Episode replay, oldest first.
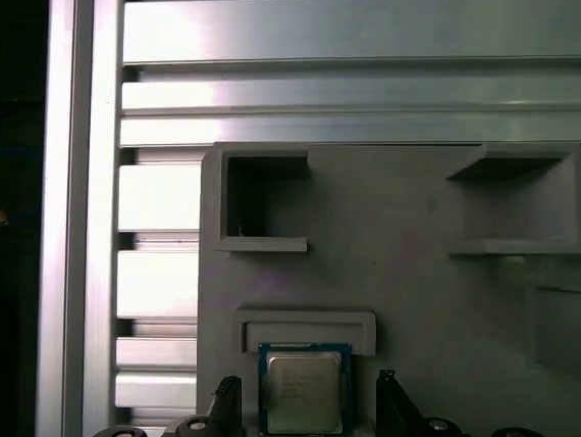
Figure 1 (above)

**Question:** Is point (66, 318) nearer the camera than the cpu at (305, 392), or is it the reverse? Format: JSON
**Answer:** {"value": "cpu at (305, 392)"}

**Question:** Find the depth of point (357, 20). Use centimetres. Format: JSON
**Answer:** {"value_cm": 19.2}

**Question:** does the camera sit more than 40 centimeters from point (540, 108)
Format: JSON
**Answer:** {"value": false}

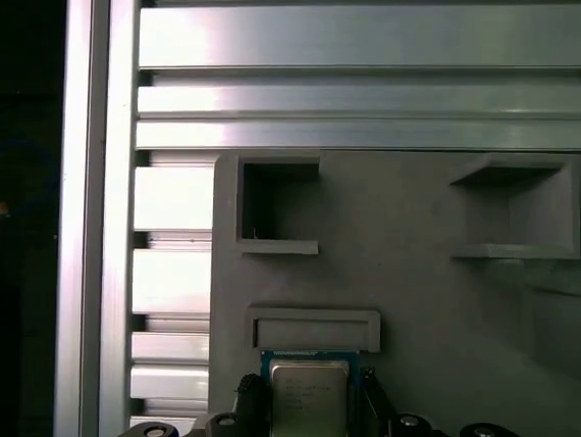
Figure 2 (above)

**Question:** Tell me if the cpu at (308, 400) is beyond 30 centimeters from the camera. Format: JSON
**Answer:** {"value": false}

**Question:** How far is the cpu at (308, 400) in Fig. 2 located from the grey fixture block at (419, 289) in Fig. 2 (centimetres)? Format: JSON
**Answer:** {"value_cm": 7.3}

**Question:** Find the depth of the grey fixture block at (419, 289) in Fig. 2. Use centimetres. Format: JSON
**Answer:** {"value_cm": 18.2}

